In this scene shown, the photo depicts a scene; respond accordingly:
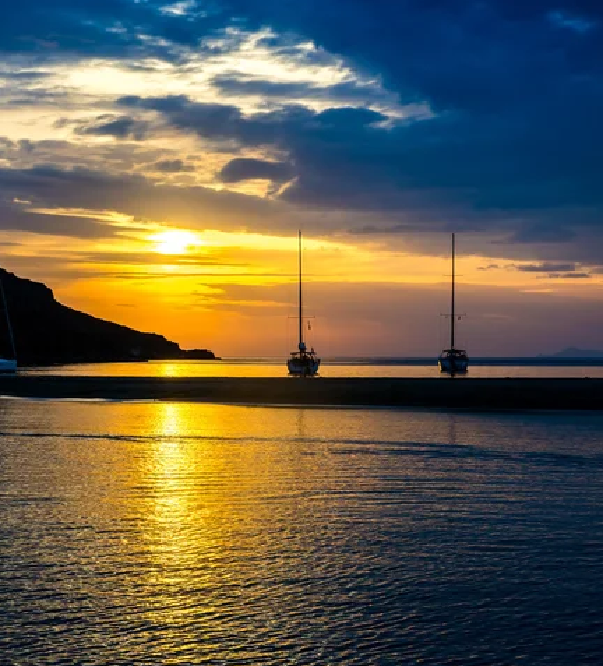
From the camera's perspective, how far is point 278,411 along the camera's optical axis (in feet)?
198

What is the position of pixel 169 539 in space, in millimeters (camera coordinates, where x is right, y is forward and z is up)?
(-2444, 17522, -3832)

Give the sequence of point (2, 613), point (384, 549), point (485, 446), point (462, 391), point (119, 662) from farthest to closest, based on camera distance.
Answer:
point (462, 391), point (485, 446), point (384, 549), point (2, 613), point (119, 662)

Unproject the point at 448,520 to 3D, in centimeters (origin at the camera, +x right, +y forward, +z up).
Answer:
(304, 1945, -386)

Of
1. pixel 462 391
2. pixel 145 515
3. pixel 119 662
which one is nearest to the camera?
pixel 119 662

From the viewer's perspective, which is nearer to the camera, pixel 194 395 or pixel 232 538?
pixel 232 538

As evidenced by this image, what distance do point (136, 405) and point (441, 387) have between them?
2401 cm

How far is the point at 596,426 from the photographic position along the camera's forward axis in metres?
46.8

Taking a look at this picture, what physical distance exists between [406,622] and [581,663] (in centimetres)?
241

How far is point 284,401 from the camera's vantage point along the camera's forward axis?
70828 mm

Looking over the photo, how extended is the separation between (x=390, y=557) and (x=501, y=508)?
19.5ft

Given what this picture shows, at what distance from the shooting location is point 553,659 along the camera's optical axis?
1057 centimetres

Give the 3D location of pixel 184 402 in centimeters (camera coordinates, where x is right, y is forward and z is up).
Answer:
(-878, 7141, -528)

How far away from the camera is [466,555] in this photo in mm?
16027

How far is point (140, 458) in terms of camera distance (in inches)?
1266

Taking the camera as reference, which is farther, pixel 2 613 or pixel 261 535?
pixel 261 535

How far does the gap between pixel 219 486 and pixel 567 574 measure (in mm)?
12206

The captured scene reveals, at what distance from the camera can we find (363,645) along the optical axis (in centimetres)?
1111

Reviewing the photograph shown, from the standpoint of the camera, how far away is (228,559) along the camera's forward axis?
51.8 feet

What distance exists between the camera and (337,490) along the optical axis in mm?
24015

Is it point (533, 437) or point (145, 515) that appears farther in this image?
point (533, 437)

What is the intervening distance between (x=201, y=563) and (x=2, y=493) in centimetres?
926

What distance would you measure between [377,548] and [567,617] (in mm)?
4901
